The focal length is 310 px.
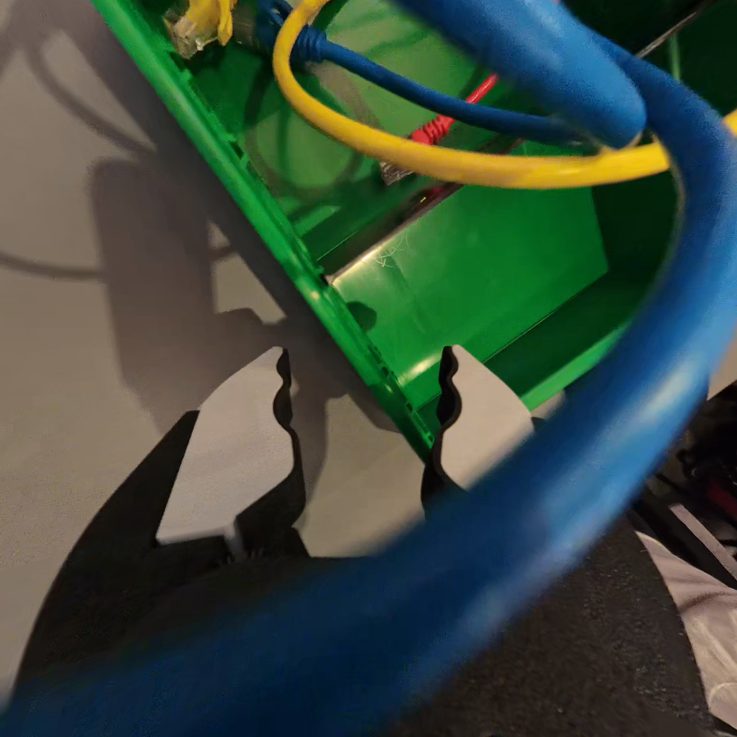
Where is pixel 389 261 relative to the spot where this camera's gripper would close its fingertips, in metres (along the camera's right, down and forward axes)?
(0.014, -0.058, 0.051)

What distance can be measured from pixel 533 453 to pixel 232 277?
178 mm

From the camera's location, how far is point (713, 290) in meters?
0.036

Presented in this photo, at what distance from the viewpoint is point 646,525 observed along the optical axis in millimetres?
596

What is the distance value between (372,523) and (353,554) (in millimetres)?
37

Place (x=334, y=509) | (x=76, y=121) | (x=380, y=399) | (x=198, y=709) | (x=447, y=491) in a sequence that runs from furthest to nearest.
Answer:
1. (x=334, y=509)
2. (x=76, y=121)
3. (x=380, y=399)
4. (x=447, y=491)
5. (x=198, y=709)

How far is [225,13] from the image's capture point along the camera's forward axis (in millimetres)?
116

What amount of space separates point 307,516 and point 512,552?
0.785ft

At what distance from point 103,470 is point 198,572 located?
198 mm

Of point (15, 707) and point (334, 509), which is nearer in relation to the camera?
point (15, 707)

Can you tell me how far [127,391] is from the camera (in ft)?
0.595

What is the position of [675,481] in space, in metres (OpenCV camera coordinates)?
(1.586, 0.582, 1.596)

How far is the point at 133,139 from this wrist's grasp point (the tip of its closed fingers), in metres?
0.146

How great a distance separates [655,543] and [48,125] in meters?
0.735

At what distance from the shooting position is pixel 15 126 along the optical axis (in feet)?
0.435

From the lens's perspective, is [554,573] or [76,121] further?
[76,121]

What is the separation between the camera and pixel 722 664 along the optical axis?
29.2 cm

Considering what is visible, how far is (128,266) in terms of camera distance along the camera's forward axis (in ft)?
0.526

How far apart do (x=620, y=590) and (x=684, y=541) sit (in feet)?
2.659

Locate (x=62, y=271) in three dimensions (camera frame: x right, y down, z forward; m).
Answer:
(-0.152, -0.048, 0.154)

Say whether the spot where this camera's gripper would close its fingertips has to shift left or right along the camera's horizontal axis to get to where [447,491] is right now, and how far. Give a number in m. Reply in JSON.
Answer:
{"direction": "right", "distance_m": 0.019}

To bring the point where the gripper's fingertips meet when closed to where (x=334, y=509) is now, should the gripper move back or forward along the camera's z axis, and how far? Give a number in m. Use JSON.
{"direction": "forward", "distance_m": 0.111}

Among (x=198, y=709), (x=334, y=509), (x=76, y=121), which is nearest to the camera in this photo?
(x=198, y=709)

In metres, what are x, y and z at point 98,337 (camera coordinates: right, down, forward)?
(-0.147, -0.017, 0.168)

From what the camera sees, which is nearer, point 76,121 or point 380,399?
point 380,399

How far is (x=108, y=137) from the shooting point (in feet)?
0.464

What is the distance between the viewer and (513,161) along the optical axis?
0.069 metres
